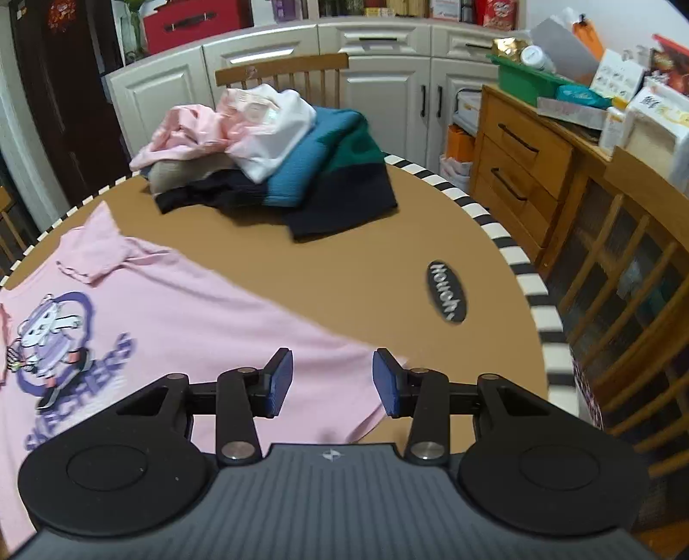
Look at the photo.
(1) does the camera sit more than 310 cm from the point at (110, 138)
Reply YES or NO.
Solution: NO
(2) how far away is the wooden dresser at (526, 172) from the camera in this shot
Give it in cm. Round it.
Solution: 70 cm
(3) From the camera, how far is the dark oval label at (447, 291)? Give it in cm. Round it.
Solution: 30 cm
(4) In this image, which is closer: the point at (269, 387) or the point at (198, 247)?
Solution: the point at (269, 387)
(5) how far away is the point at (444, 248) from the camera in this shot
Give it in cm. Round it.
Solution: 35 cm
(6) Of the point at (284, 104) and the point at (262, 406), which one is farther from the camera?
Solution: the point at (284, 104)
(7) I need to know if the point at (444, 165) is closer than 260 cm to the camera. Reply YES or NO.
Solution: YES
